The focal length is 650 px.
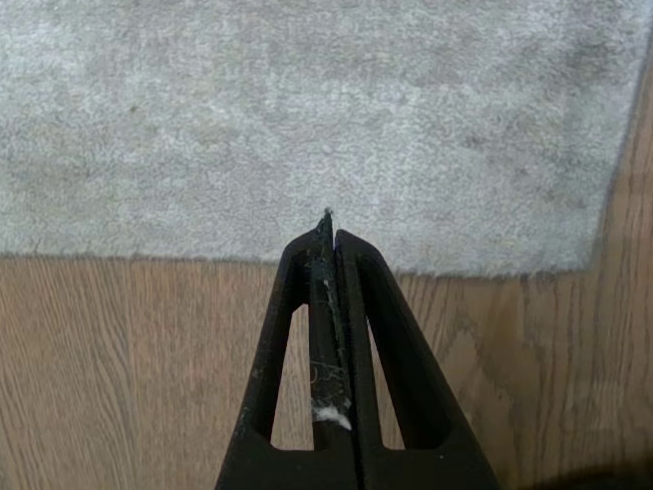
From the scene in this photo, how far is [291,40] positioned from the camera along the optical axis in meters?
0.426

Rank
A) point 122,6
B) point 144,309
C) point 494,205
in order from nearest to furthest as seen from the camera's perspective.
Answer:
point 122,6 → point 494,205 → point 144,309

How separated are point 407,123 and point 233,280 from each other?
173mm

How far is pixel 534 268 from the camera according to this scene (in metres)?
0.472

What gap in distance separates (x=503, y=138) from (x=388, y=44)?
9.8cm

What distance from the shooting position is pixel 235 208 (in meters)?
0.464

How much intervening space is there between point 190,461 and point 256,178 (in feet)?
0.875

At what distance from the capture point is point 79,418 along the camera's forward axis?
21.12 inches

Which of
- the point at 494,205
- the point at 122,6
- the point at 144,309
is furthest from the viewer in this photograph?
the point at 144,309

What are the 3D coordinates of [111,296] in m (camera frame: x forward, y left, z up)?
(0.495, 0.170, -0.040)

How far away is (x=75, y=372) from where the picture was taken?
0.519m

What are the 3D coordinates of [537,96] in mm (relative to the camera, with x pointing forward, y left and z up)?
(432, -134, 95)

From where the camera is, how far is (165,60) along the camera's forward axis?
42.8cm

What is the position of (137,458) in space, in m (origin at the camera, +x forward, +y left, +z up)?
(0.552, 0.169, -0.189)

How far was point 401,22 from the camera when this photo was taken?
1.387ft

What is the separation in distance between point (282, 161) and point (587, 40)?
207mm

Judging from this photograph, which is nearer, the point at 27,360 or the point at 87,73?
the point at 87,73

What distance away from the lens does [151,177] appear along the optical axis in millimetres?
454

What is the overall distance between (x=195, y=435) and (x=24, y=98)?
0.303m

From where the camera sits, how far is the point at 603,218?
48.5cm

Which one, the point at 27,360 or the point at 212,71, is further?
the point at 27,360

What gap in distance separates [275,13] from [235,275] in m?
0.189
